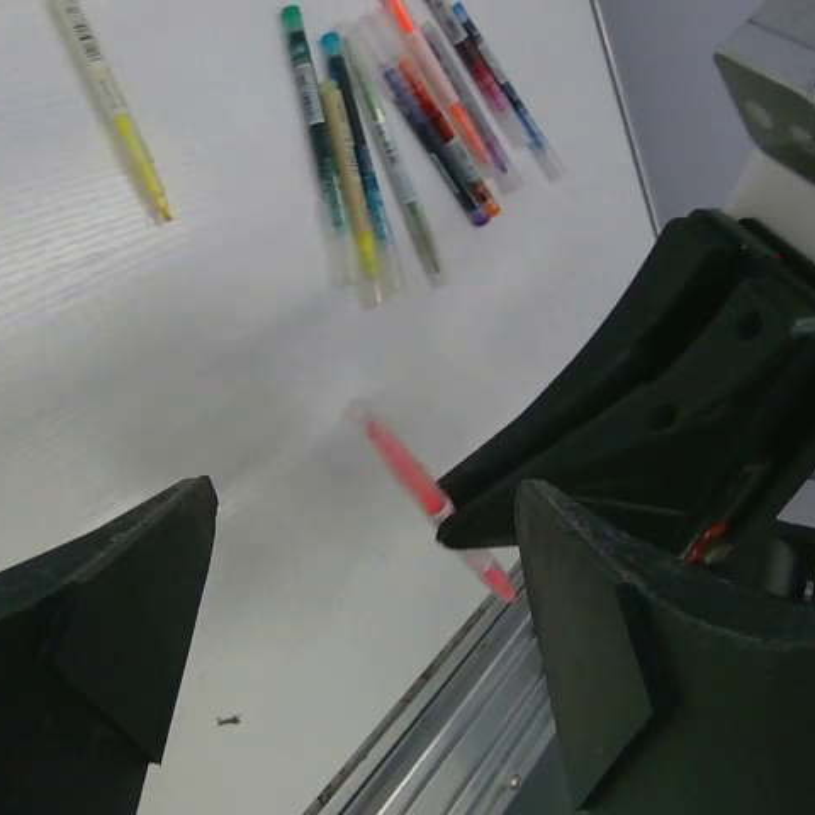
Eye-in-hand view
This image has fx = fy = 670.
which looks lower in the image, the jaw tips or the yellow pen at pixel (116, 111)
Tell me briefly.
The jaw tips are lower in the image.

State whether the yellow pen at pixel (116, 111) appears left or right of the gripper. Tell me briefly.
My answer: left.

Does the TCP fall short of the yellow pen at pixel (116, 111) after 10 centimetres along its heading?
Yep

